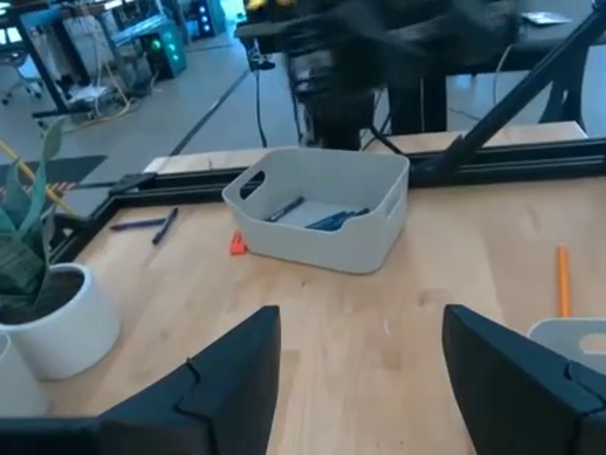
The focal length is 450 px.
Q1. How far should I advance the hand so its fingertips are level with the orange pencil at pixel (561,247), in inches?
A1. 13.5 in

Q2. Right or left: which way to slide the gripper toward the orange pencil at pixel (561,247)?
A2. Right

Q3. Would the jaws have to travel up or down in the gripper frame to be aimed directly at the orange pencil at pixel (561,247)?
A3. Down

